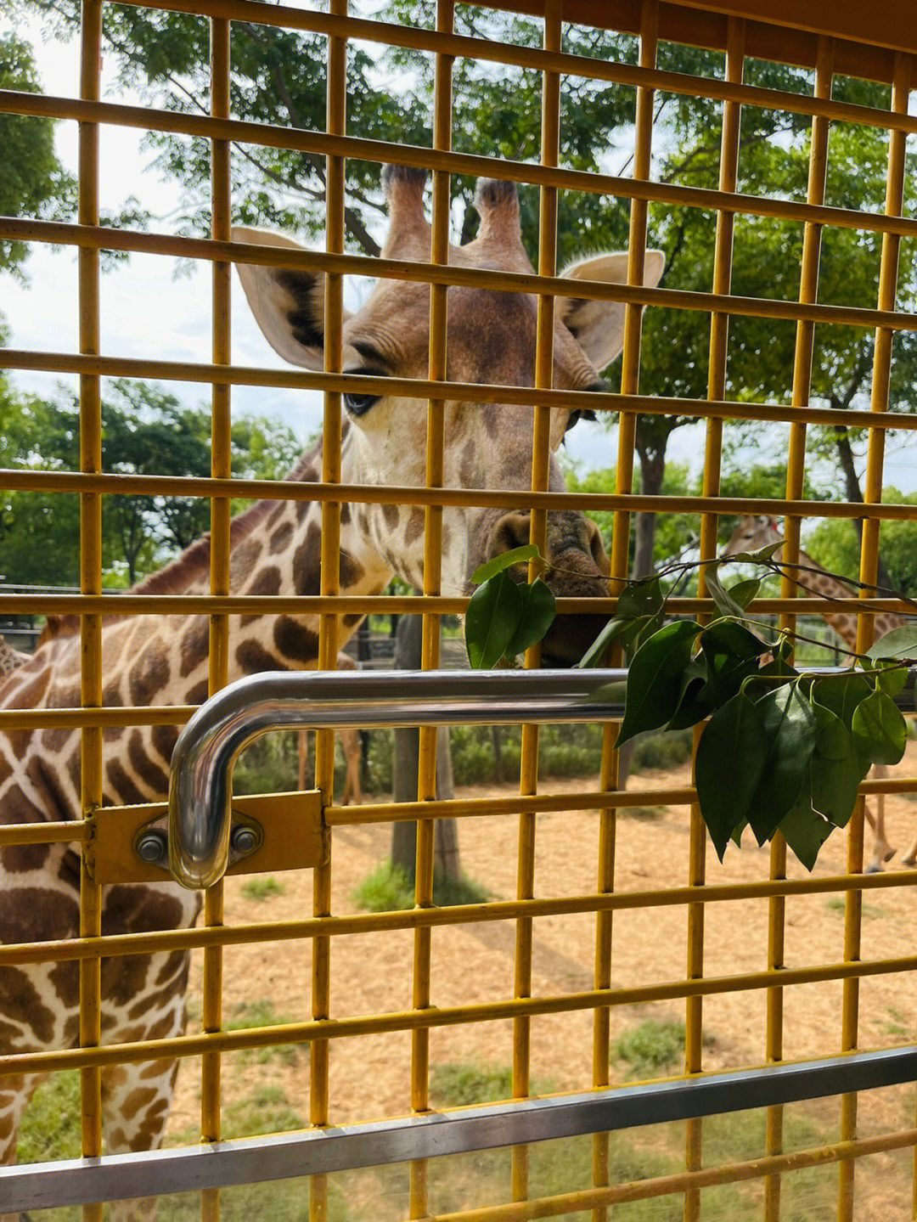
I want to know how far the yellow metal plate is from the camera. (in cm) No need to be exact. Answer: ~97 centimeters
Please compute the straight-line distance between the green leaf at (729,768) and the yellow vertical bar at (87,573). (in cm) No need to be exact. Answer: ~44 centimeters
Taking depth into account, what's the distance between the yellow metal plate at (267,809) and the curved metal pipe at (348,710)? (in cm) No need to be exact. Answer: ~16 centimeters
Camera-to-yellow vertical bar at (87,573) range? (in cm) No need to be exact. Answer: ~94 centimeters
Is the separation between the green leaf at (729,768) and the camera under 45 centimeters? Answer: No
Which of the spot at pixel (474,688) and the spot at pixel (853,13) is at the front, depth-wise? Answer: The spot at pixel (474,688)
